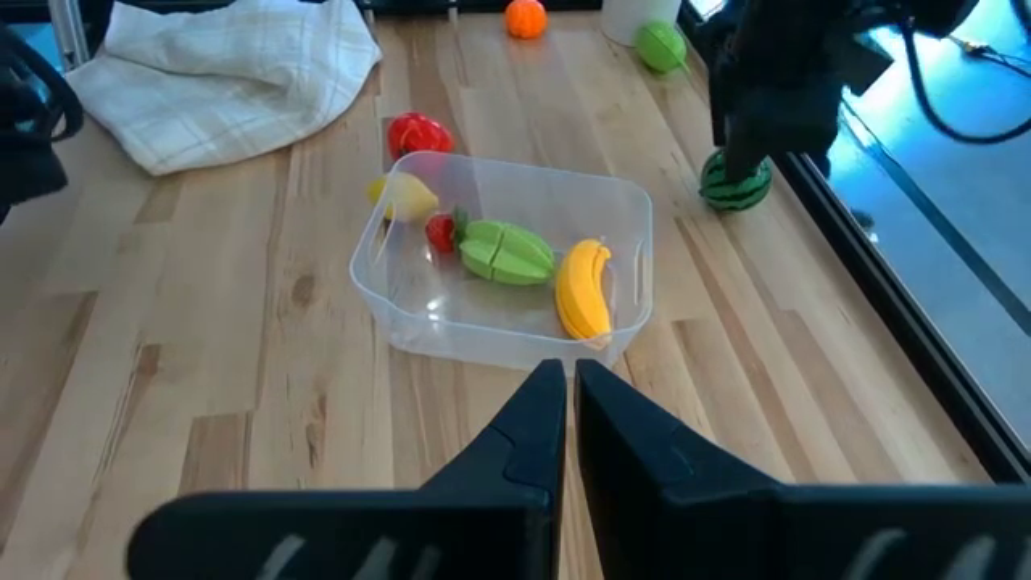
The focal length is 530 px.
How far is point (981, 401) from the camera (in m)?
0.392
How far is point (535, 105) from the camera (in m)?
0.598
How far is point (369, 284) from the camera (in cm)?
40.2
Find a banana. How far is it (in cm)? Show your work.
Location: (583, 287)
Edges: (554, 290), (604, 289)
Size in pixels = sqrt((604 - 554)**2 + (290 - 289)**2) = 50 px
Real size ~ 3.9 cm
Distance = focal length * real size / size in pixels = 530 * 3.9 / 50 = 41.3 cm
